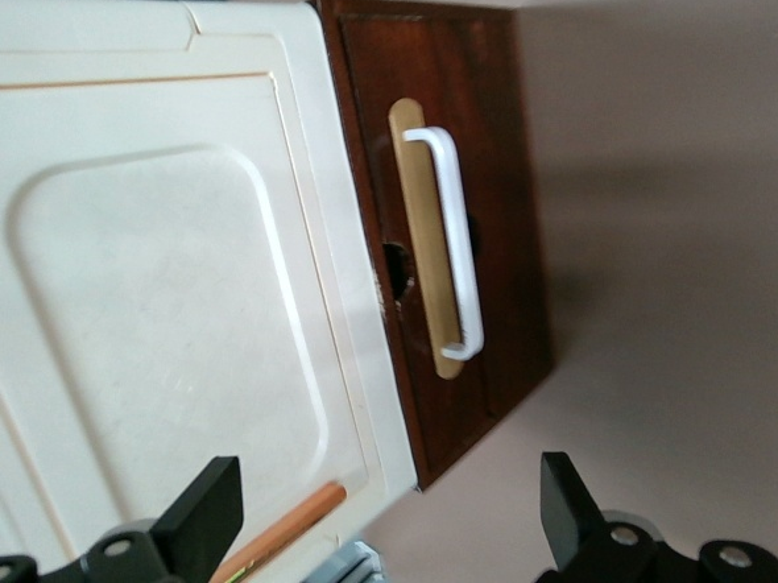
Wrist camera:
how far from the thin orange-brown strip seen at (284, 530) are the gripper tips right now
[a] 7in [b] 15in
a
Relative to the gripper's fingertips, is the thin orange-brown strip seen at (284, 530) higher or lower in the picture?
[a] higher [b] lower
b
